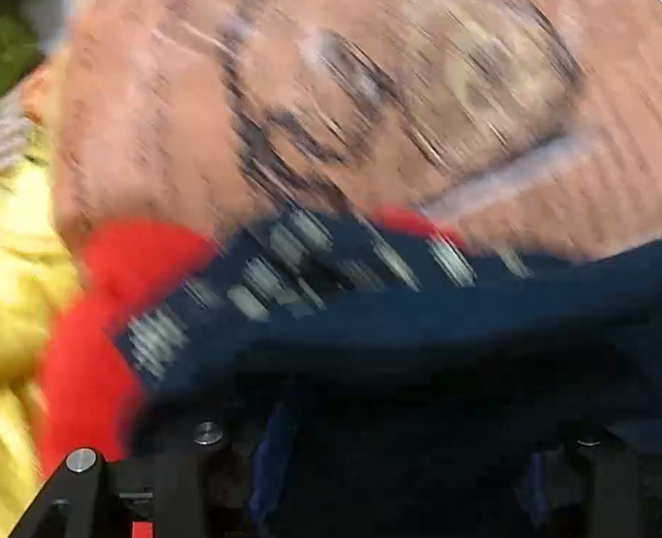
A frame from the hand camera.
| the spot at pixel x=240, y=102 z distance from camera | 8.0 inches |
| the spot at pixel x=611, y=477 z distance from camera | 2.3 inches |
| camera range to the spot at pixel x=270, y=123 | 8.0 inches |
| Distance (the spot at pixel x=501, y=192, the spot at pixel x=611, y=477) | 6.1 inches |
